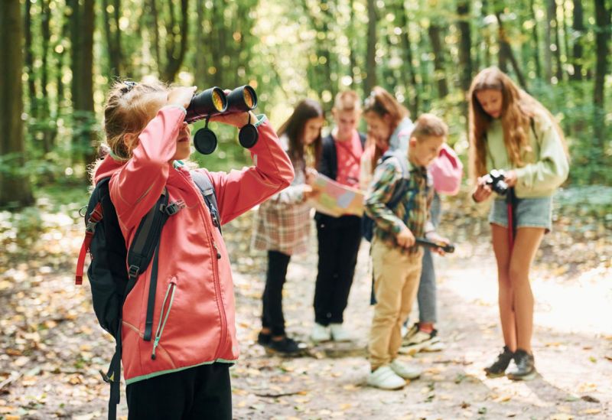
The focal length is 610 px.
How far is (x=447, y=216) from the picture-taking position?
452 inches

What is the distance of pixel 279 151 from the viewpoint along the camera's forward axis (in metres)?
2.51

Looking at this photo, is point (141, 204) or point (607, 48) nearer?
point (141, 204)

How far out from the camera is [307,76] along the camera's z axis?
29625 millimetres

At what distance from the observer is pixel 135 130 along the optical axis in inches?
89.5

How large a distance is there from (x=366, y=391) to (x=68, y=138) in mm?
8852

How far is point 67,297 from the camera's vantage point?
641cm

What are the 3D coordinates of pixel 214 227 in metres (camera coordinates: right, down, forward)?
(-0.35, 0.07, 2.34)

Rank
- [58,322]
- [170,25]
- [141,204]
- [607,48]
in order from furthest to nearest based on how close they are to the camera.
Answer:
[170,25] > [607,48] > [58,322] > [141,204]

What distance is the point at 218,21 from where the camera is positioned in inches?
875

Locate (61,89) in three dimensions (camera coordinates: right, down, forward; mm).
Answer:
(-9047, -4474, 22609)

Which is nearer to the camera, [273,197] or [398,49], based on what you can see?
[273,197]

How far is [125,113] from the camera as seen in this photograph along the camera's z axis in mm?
2271

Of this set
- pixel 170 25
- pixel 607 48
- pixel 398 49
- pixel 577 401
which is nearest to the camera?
pixel 577 401

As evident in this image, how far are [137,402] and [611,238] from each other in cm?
751

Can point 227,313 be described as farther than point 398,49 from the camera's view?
No

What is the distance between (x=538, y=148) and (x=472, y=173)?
50 centimetres

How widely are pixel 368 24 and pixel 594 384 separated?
930 cm

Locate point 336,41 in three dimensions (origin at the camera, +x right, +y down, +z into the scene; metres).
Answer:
(1.30, -7.09, 25.72)

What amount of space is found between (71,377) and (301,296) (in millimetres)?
3392

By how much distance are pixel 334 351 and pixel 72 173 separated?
12970 mm

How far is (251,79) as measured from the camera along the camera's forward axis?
26.0 m

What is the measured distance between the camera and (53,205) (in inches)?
405
